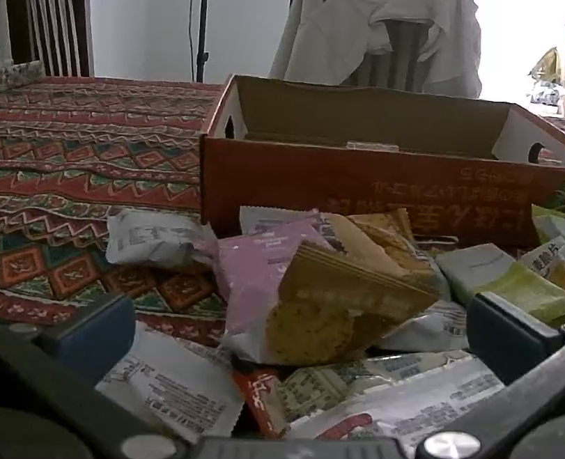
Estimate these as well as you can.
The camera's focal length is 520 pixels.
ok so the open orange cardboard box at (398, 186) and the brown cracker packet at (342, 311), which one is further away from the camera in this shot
open orange cardboard box
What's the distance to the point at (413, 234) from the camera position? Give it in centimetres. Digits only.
37.6
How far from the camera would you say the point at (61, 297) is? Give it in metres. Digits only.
0.286
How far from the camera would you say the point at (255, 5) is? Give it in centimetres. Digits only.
191.6
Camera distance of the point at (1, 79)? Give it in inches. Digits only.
27.2
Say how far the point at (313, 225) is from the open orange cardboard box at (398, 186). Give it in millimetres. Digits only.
93
